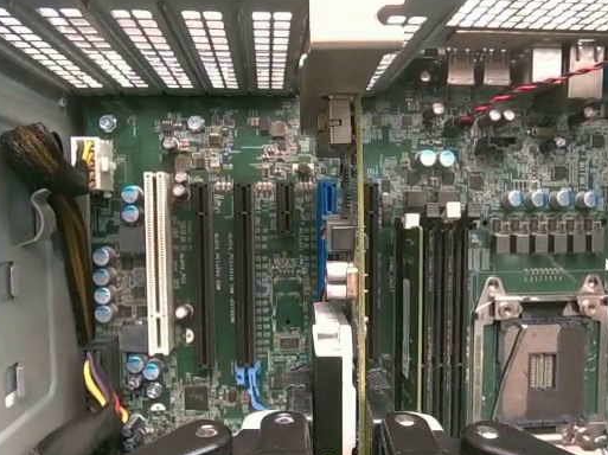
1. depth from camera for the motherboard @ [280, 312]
~0.23 m.
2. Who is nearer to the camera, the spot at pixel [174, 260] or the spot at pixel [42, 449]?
The spot at pixel [42, 449].
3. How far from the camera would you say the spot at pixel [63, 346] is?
~0.21 m.
